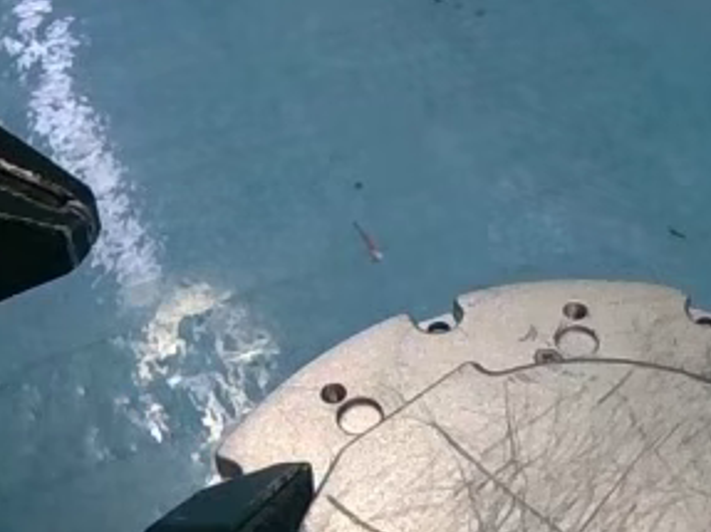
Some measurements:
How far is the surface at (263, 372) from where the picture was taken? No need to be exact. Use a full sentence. The estimated depth of the surface at (263, 372) from the camera is 0.17 meters.
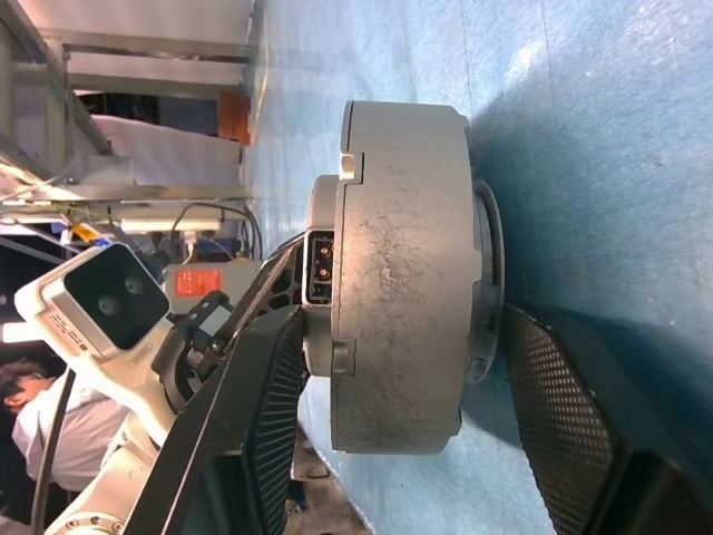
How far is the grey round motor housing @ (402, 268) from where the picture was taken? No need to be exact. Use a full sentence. The estimated depth of the grey round motor housing @ (402, 268) from the camera is 0.09 meters.
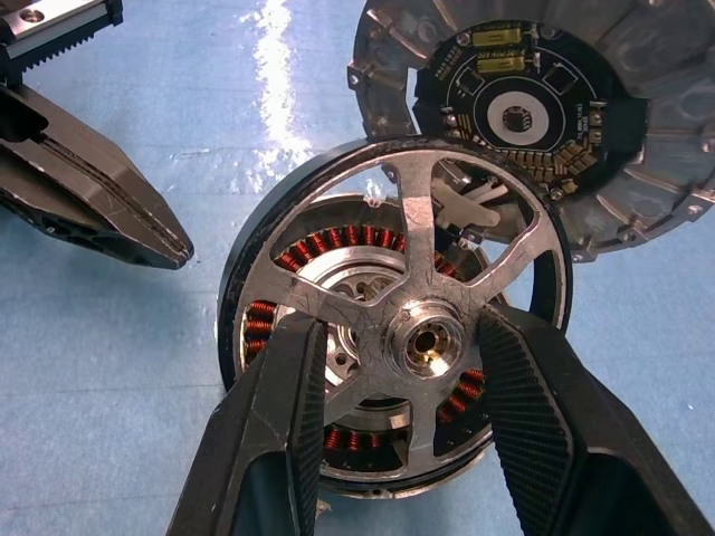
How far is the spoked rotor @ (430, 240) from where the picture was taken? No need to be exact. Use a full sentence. The estimated depth of the spoked rotor @ (430, 240) from the camera is 0.09 meters.
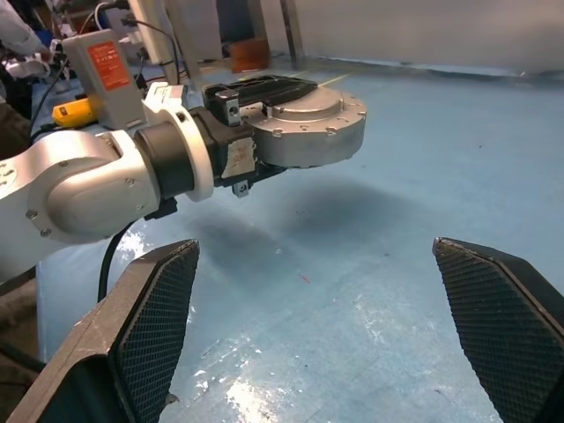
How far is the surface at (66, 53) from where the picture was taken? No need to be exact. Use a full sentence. The estimated depth of the surface at (66, 53) from the camera is 0.60 meters.
